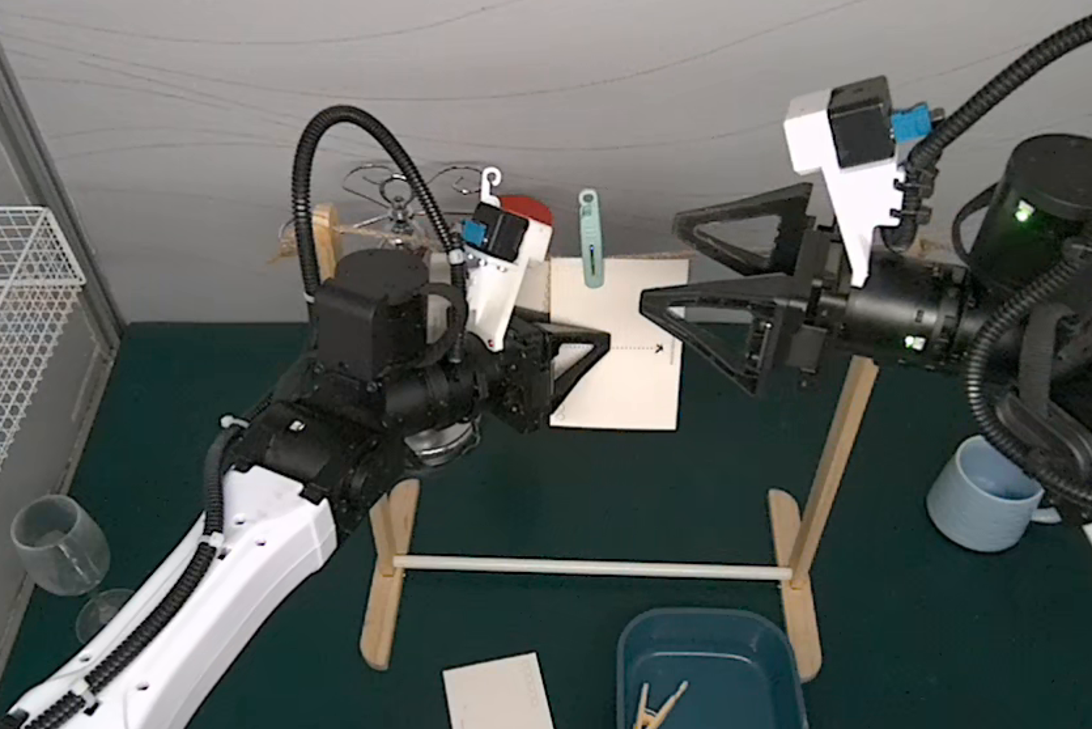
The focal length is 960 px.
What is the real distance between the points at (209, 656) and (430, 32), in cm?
69.1
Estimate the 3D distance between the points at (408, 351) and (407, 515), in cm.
48.6
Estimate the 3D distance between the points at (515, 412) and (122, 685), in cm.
30.6
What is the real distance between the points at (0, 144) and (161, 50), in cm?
21.0
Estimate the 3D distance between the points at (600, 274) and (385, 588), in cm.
45.5
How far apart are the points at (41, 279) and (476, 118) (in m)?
0.41
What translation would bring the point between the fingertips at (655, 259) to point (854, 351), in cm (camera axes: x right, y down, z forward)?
10.0, 5.4, -3.5
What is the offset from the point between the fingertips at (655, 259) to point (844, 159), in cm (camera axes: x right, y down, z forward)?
7.8, -3.3, -8.6
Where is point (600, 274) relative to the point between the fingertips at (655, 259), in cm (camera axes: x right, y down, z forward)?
-2.0, -1.5, 15.4
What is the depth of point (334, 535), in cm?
55.2
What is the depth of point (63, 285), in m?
0.80
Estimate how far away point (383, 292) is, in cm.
56.1
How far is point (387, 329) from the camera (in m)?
0.57
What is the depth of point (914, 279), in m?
0.48
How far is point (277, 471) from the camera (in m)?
0.54
